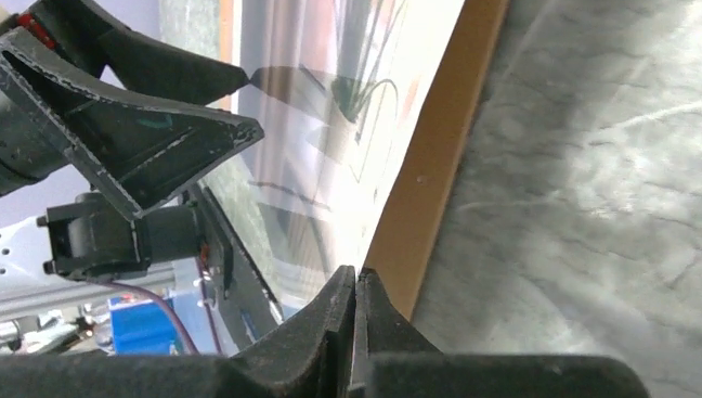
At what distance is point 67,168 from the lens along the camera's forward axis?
73.7 centimetres

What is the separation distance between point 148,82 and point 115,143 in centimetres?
10.1

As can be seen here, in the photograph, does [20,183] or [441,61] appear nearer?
[441,61]

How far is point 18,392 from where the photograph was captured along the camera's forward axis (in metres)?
0.033

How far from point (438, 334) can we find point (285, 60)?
0.620 ft

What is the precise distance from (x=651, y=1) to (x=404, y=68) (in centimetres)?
8.9

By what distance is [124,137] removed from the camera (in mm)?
249

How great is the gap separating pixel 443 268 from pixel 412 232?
0.066ft

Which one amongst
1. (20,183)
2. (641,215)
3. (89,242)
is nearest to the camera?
(641,215)

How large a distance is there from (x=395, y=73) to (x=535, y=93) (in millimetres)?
64

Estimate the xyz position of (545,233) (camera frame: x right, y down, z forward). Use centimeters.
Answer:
(5.9, 1.1, 13.9)

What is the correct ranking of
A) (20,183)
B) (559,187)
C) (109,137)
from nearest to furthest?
(559,187), (109,137), (20,183)

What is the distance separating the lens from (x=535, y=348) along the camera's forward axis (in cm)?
14.8

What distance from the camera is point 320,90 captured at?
0.254 meters

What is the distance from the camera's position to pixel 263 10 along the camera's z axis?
31.5 centimetres

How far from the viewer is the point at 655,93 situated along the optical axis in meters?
0.107

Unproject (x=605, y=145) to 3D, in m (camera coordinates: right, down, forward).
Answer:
(0.067, -0.014, 0.120)

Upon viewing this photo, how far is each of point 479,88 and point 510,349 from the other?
89mm

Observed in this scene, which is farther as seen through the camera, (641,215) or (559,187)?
(559,187)

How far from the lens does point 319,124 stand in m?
0.261

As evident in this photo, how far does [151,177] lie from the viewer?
0.856ft

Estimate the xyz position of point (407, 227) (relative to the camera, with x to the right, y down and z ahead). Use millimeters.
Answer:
(22, 11, 179)
